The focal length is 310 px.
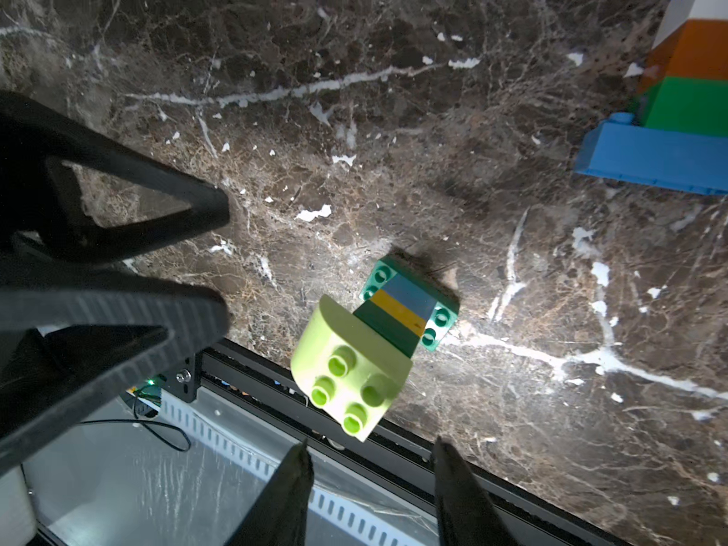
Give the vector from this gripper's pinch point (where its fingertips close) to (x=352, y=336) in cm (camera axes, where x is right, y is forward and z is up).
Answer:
(-0.7, 2.6, 3.0)

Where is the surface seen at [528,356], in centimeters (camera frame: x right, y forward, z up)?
(11.2, 20.4, -5.3)

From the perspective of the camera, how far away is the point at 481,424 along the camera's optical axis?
8.92 inches

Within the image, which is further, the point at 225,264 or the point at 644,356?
the point at 225,264

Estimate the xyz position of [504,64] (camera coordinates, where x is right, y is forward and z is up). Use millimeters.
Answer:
(81, 177, 112)

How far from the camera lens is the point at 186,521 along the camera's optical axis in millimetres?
394

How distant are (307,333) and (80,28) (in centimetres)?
36.3

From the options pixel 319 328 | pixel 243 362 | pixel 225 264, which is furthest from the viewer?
pixel 243 362

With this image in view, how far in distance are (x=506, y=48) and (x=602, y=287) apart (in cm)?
14.2

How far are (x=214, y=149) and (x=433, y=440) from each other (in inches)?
11.37

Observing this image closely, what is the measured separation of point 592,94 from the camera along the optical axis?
16.6 cm

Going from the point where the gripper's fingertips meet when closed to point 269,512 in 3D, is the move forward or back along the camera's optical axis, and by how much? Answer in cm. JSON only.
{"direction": "back", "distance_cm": 2.9}

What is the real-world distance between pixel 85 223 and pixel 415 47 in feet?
0.643

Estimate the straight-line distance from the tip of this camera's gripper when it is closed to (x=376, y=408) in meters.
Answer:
0.018

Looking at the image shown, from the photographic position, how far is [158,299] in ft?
0.256

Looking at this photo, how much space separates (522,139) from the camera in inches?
7.15

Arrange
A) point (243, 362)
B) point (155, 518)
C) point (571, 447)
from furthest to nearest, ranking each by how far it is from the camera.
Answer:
point (155, 518)
point (243, 362)
point (571, 447)

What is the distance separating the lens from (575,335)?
19.2 cm

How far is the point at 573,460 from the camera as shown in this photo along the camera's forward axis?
0.207 m

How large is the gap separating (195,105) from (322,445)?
301mm

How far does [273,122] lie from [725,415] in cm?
34.0

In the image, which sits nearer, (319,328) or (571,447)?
(319,328)

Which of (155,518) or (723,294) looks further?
(155,518)

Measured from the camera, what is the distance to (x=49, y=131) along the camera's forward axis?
109mm

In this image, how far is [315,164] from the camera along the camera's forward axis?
0.761 ft

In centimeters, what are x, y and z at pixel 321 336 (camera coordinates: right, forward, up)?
(-1.7, 12.1, -2.4)

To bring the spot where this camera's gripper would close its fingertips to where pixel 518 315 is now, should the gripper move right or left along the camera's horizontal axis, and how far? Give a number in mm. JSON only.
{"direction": "right", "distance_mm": 101}
